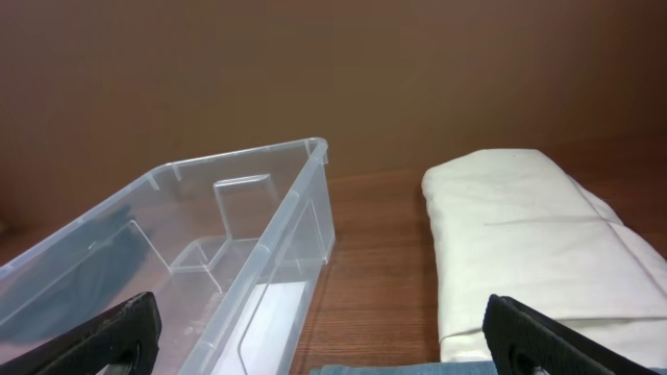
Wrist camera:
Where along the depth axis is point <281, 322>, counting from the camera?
346 millimeters.
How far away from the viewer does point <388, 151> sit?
601 millimeters.
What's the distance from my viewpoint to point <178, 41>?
559 millimeters.
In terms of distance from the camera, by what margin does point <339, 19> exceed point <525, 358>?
430 millimeters.
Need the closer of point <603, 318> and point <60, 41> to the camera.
Point <603, 318>.
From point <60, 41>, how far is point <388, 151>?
608 millimeters.
